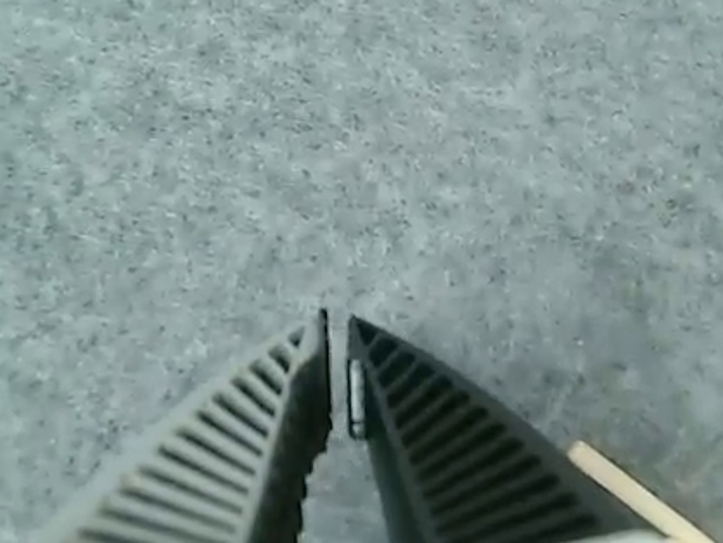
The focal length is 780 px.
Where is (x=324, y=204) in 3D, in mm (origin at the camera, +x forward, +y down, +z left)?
(185, -16, 9)

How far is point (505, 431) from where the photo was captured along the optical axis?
103 millimetres

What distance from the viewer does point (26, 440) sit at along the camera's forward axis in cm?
16.9

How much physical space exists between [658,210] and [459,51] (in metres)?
0.07

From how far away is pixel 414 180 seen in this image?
190 millimetres

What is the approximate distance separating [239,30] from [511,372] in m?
0.10

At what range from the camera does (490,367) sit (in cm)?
18.4

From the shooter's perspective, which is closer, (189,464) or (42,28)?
(189,464)

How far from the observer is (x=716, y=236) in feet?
0.66

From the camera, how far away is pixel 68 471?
16.9cm

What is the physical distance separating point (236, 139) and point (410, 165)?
0.138ft

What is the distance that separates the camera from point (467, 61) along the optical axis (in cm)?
19.8

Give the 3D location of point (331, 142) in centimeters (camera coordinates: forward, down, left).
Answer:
(18.8, -3.1, 0.7)

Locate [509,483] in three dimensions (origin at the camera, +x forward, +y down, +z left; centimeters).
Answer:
(9.4, 2.5, -1.7)

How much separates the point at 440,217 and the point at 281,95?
4.8 cm

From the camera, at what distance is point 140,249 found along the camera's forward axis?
178mm

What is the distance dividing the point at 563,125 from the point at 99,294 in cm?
11.9

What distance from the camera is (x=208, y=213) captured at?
0.18 metres

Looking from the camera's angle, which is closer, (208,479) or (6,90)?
(208,479)

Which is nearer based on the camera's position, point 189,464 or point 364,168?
point 189,464

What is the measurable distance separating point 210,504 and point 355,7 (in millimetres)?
139
